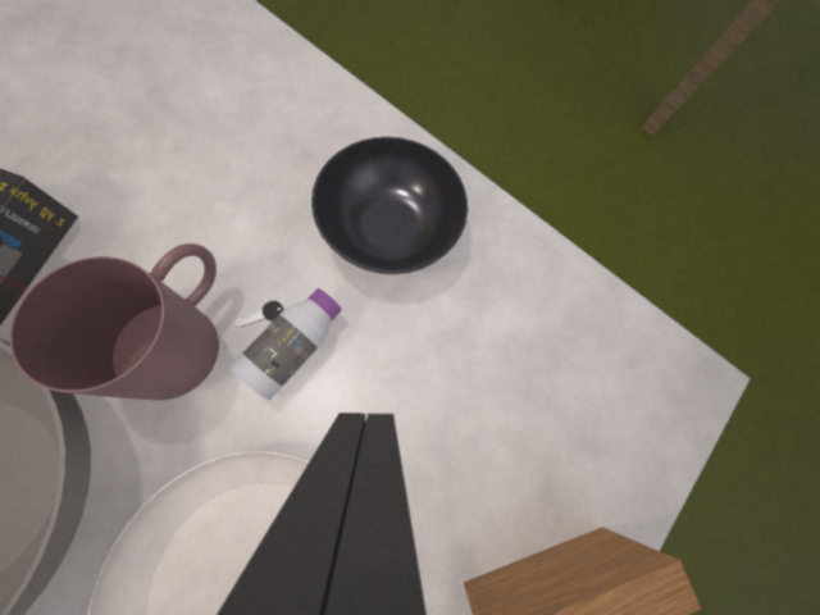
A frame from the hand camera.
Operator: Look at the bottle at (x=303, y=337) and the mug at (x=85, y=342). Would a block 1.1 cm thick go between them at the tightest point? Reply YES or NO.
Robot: YES.
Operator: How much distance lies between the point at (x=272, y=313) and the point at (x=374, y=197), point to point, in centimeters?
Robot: Approx. 15.9 cm.
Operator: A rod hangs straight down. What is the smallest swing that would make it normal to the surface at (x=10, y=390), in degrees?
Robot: Approx. 29°.
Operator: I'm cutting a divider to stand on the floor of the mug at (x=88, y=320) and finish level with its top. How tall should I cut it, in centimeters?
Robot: Approx. 9.5 cm.
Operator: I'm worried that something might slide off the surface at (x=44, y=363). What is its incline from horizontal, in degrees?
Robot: Approx. 90°.
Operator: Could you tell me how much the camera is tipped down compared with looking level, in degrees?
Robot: Approx. 72°.
